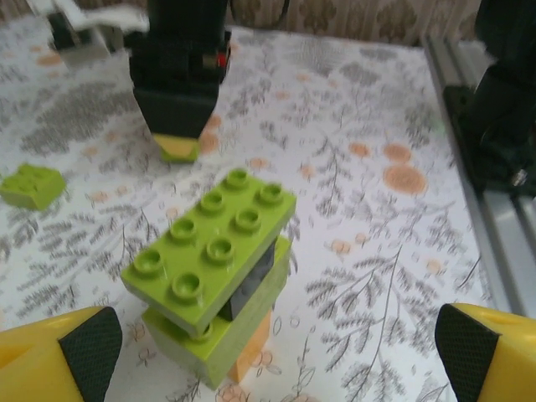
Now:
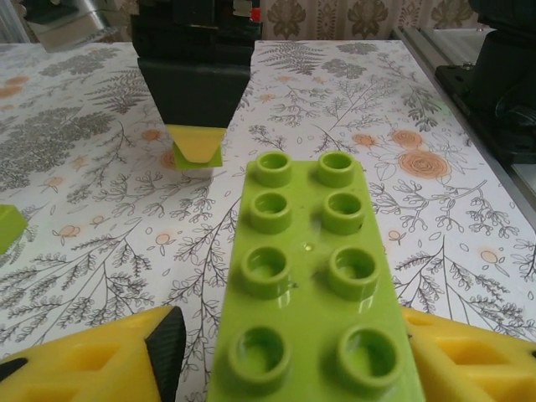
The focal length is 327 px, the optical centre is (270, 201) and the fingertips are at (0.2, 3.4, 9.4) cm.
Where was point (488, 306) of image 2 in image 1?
[418, 307]
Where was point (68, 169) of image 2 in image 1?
[101, 142]
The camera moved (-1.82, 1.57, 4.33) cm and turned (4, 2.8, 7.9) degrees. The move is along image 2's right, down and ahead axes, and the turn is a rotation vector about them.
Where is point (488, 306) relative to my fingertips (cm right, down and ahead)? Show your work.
Match in image 1: (418, 307)
Lens distortion: small
Without the rotation = (418, 307) rotated by (-4, -2.8, -7.9) degrees = (417, 310)
Shift in x = 417 - 488 = -71 px
Pixels from centre = 417 - 270 = 147 px
Depth = (focal length * move right - pixels from centre * move ahead) / shift = (327 * (-1.82) - 147 * 4.33) / (-71) = (-595.14 - 636.51) / (-71) = -1231.65 / (-71) = 17.3 cm
Right of the camera: about 11.7 cm
Down from the camera: about 5.6 cm
From the fingertips = (right, down, depth) - fingertips = (11.7, 5.6, 17.3) - (0.2, 3.4, 9.4) = (11.5, 2.2, 7.9) cm
Between the fingers? no
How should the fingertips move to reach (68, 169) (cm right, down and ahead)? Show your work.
Match in image 1: (101, 142)
Lens distortion: small
Without the rotation = (101, 142) rotated by (-4, -2.8, -7.9) degrees = (77, 189)
Shift in y = 189 - 169 = 20 px
Pixels from centre = 189 - 201 = -12 px
Depth = (focal length * move down - pixels from centre * move ahead) / shift = (327 * 1.57 - (-12) * 4.33) / 20 = (513.39 - (-51.96)) / 20 = 565.35 / 20 = 28.3 cm
Right of the camera: about -17.8 cm
Down from the camera: about -2.8 cm
From the fingertips = (right, down, depth) - fingertips = (-17.8, -2.8, 28.3) - (0.2, 3.4, 9.4) = (-18.0, -6.2, 18.9) cm
Between the fingers? no
